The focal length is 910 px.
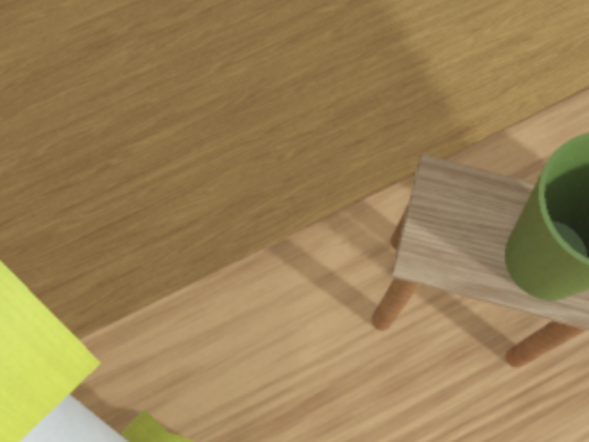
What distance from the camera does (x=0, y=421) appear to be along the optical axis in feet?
0.689

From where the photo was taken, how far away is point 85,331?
1367mm

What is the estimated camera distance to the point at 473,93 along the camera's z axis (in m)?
1.522

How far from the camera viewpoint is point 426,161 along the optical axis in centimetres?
59.6

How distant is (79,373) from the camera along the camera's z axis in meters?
0.225
